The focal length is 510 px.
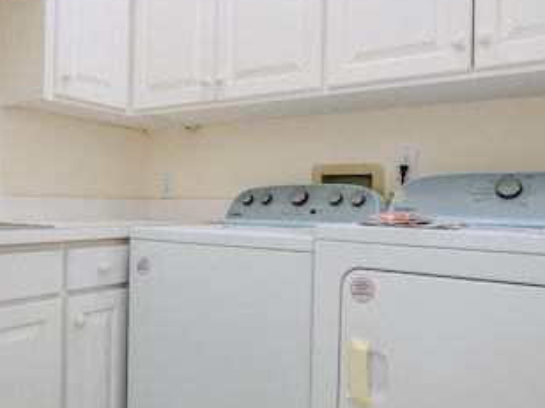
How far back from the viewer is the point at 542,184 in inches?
59.3

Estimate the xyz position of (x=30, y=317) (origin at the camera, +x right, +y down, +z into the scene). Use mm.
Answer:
(-697, 325, 1433)

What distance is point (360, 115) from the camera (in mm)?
1970

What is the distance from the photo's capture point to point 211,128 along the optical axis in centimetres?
232

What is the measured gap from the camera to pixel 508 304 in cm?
110

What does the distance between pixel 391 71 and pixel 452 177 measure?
38 centimetres

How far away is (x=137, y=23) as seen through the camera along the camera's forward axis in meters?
2.06

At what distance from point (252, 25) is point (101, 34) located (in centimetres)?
61

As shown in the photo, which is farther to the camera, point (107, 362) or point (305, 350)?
point (107, 362)

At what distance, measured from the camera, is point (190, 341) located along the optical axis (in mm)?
1535

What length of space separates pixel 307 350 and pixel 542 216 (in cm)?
75

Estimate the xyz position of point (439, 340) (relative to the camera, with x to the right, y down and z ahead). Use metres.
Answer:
(0.36, 0.30, 1.16)

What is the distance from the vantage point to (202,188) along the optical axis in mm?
2344

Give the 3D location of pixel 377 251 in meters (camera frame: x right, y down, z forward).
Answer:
(0.25, 0.11, 1.25)

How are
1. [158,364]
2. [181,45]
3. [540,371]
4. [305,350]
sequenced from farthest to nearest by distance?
[181,45]
[158,364]
[305,350]
[540,371]

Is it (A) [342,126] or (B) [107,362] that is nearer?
(B) [107,362]

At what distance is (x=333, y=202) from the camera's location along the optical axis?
184cm

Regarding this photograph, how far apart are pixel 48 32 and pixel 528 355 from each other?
1750mm

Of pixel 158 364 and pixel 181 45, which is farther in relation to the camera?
pixel 181 45

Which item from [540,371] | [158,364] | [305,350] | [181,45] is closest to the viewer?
[540,371]

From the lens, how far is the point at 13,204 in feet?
6.37

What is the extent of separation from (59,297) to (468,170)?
1380 mm

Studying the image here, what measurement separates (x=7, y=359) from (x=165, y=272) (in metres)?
0.50
